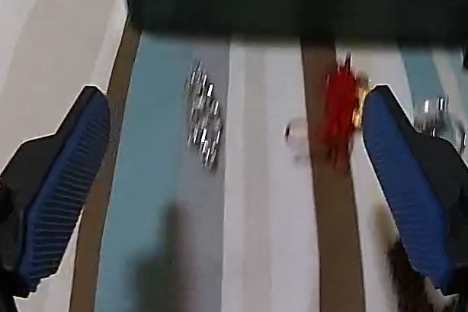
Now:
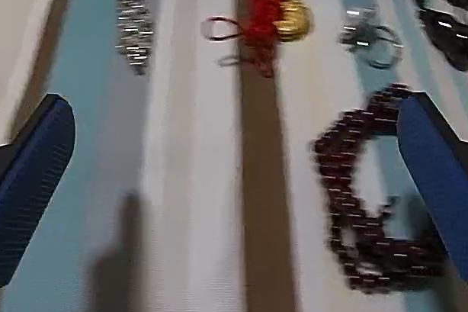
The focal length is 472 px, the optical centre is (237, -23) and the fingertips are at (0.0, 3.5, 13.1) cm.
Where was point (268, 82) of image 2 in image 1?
[345, 182]
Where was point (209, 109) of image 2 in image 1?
[284, 213]
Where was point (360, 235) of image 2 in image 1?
out of view
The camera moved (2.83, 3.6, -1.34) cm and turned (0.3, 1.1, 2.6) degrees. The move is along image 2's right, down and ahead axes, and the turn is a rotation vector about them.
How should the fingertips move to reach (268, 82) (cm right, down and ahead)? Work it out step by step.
Same point in image 1: (345, 182)
Lens distortion: too large to triangulate
Depth ≈ 17.9 cm
Right of the camera = (x - centre x) × depth / focal length = (268 - 237) × 17.9 / 472 = 1.2 cm
Down from the camera = (y - centre y) × depth / focal length = (82 - (-23)) × 17.9 / 472 = 4.0 cm
From the fingertips = (right, down, depth) - fingertips = (1.2, 4.0, 17.9) - (0.0, 3.5, 13.1) = (1.2, 0.5, 4.8) cm
If I closed now, would that point be between the fingertips? no
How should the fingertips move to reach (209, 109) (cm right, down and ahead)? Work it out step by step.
Same point in image 1: (284, 213)
Lens distortion: too large to triangulate
Depth ≈ 16.8 cm
Right of the camera = (x - centre x) × depth / focal length = (209 - 237) × 16.8 / 472 = -1.0 cm
Down from the camera = (y - centre y) × depth / focal length = (109 - (-23)) × 16.8 / 472 = 4.7 cm
From the fingertips = (right, down, depth) - fingertips = (-1.0, 4.7, 16.8) - (0.0, 3.5, 13.1) = (-1.0, 1.2, 3.7) cm
If I closed now, would that point be between the fingertips? no
